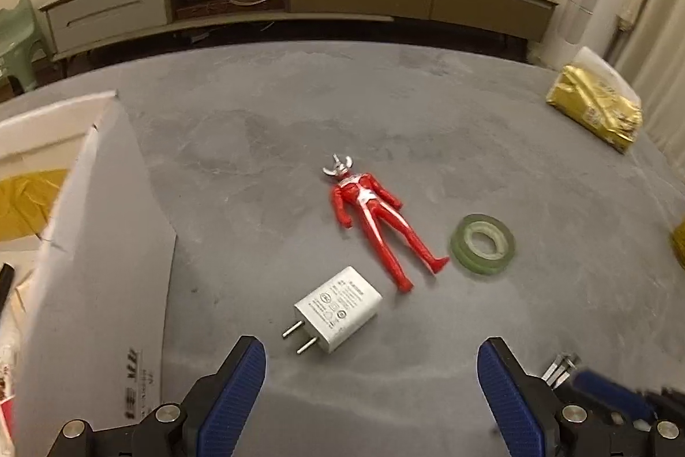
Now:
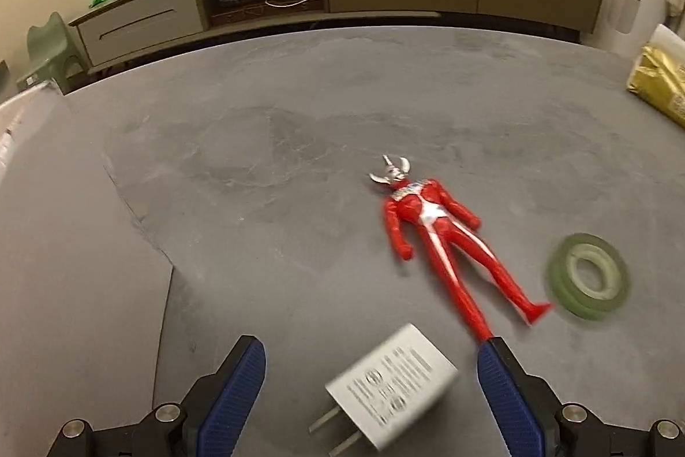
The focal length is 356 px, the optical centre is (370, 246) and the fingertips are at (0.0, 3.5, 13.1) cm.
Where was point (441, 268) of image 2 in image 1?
[371, 234]
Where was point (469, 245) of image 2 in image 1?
[392, 219]
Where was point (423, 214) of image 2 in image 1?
[359, 196]
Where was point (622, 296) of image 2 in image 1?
[509, 259]
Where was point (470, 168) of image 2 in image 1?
[397, 165]
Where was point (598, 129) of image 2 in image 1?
[510, 136]
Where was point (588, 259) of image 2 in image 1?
[483, 232]
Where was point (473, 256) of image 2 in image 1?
[395, 227]
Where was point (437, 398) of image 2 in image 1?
[370, 315]
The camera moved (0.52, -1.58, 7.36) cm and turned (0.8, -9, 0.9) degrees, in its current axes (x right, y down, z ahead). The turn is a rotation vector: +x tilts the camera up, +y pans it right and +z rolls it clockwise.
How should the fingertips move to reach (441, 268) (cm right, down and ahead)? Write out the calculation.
Match in image 1: (371, 234)
Lens distortion: small
Without the rotation = (371, 234) rotated by (-0.8, 9, -0.9) degrees = (427, 238)
Disparity in y = 238 − 268 = -30 px
Pixels from centre = 238 − 246 = -8 px
Depth = (focal length × move down − pixels from centre × move ahead) ÷ disparity = (356 × (-1.58) − (-8) × 7.36) ÷ (-30) = (-562.48 − (-58.88)) ÷ (-30) = -503.6 ÷ (-30) = 16.8 cm
Right of the camera = (x − centre x) × depth ÷ focal length = (441 − 370) × 16.8 ÷ 356 = 3.4 cm
Down from the camera = (y − centre y) × depth ÷ focal length = (268 − 246) × 16.8 ÷ 356 = 1.0 cm
From the fingertips = (right, down, depth) − fingertips = (3.4, 1.0, 16.8) − (0.0, 3.5, 13.1) = (3.4, -2.5, 3.7) cm
Would the fingertips close on that exact spot? no
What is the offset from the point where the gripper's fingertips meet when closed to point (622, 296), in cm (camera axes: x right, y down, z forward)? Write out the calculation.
Match in image 1: (509, 259)
Lens distortion: too large to triangulate
Estimated depth ≈ 15.0 cm
Right of the camera ≈ 13.1 cm
Down from the camera ≈ 2.6 cm
From the fingertips = (right, down, depth) − fingertips = (13.1, 2.6, 15.0) − (0.0, 3.5, 13.1) = (13.1, -0.9, 1.9) cm
Would the fingertips close on that exact spot? no
